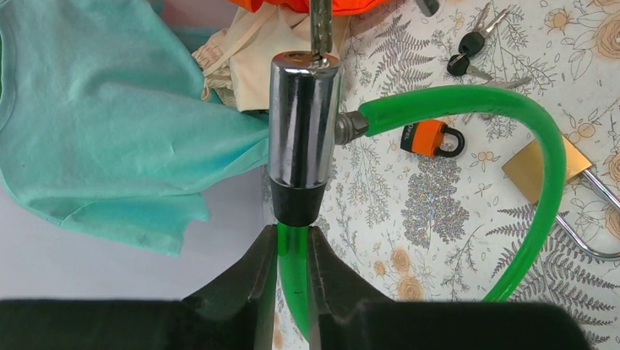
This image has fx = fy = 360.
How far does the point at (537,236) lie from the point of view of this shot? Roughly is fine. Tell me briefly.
Roughly 25 centimetres.

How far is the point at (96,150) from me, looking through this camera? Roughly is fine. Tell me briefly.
About 46 centimetres.

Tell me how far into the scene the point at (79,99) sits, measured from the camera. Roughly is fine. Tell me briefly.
Around 48 centimetres.

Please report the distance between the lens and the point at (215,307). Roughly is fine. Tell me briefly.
Depth: 7 centimetres.

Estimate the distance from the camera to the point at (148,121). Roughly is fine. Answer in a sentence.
Its depth is about 52 centimetres.

